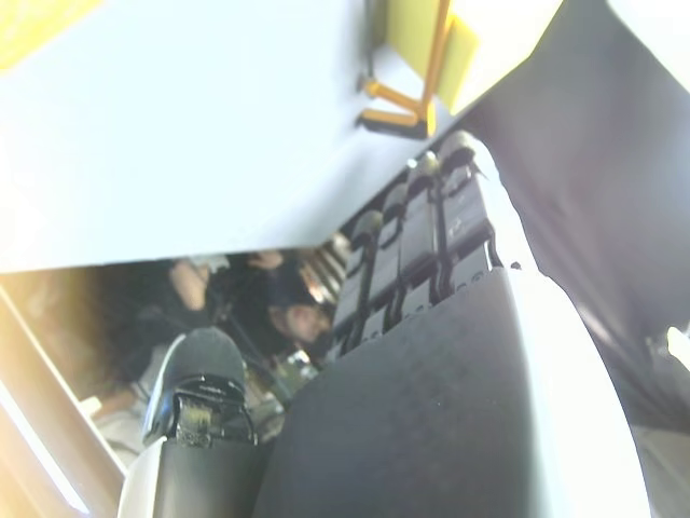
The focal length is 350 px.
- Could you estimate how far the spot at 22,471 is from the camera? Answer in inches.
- roughly 14.3 inches
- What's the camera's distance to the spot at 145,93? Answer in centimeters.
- roughly 22.1 centimeters
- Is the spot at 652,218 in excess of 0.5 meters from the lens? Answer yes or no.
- yes
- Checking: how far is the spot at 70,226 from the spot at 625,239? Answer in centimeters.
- roughly 87.7 centimeters
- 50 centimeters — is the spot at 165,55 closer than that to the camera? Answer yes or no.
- yes
